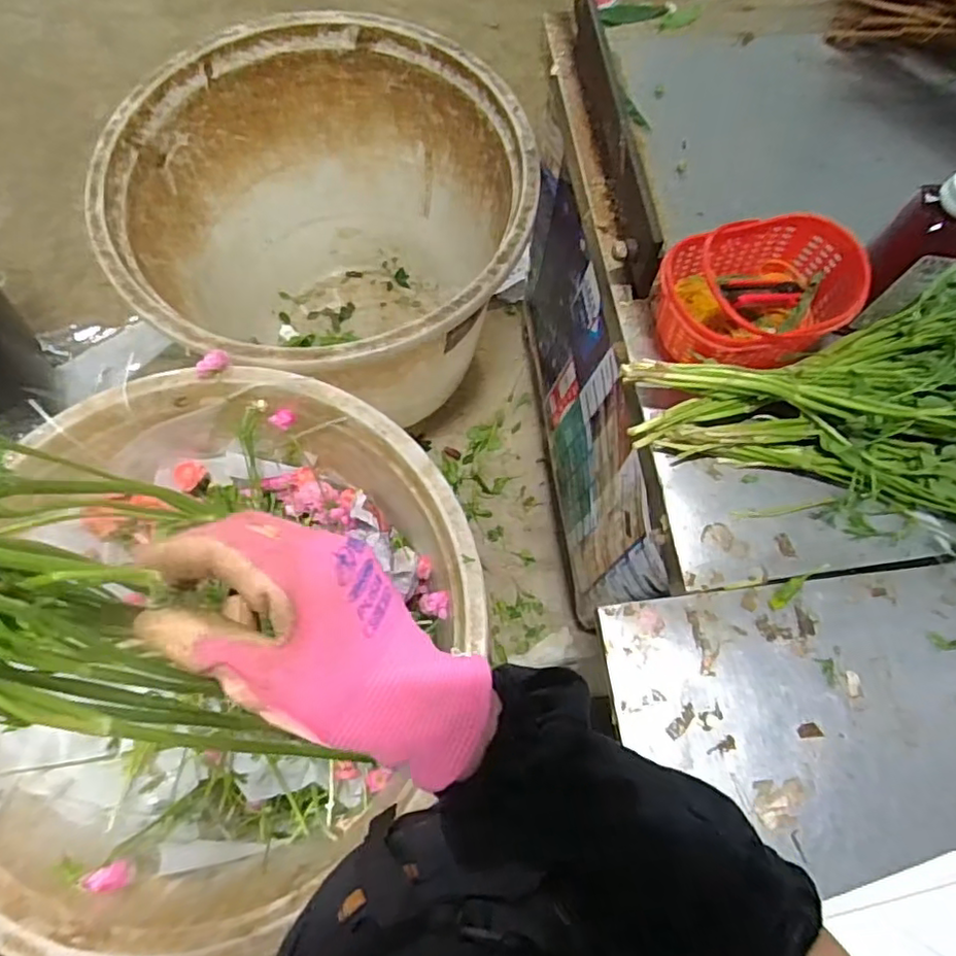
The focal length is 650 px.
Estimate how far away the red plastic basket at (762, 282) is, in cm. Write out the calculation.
Endpoints: (654, 290), (870, 290)
Physical size ≈ 23.1 cm
Size in the image = 870 − 654 = 216 px
Depth = focal length × physical size / size in the image = 650 × 23.1 / 216 = 69.5 cm
